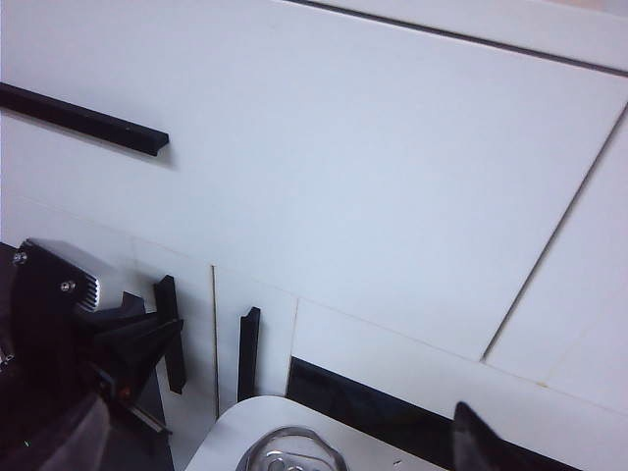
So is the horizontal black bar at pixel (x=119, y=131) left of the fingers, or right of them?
Left.
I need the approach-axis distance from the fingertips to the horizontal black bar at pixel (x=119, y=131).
I'd say 0.195 m.
